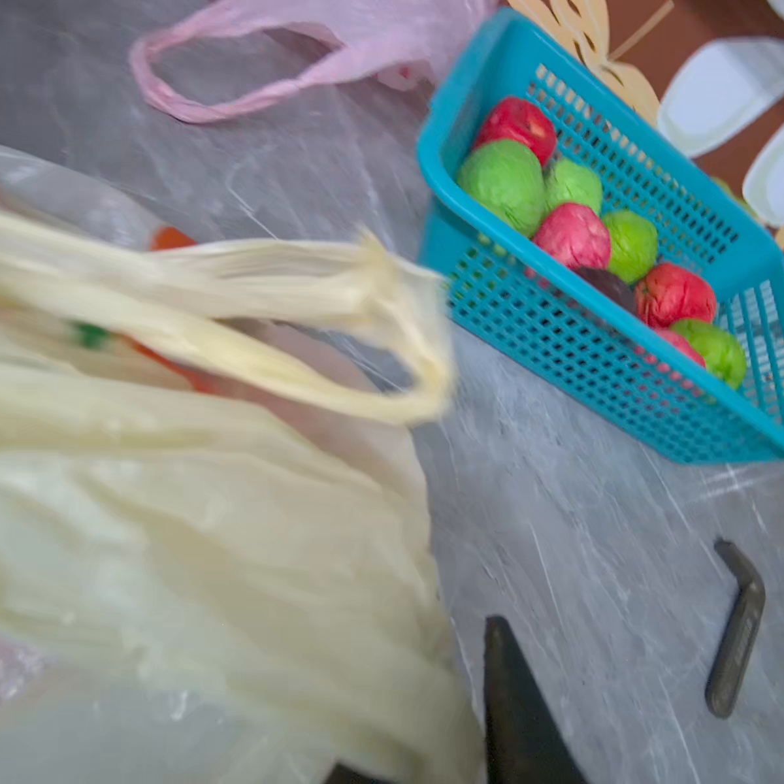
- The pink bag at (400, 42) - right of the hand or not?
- No.
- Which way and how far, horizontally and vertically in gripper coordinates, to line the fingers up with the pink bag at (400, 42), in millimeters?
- Left by 38 mm and up by 152 mm.
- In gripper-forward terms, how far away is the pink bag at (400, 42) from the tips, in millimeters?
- 300 mm.
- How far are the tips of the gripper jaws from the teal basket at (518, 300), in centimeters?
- 21.9 cm.
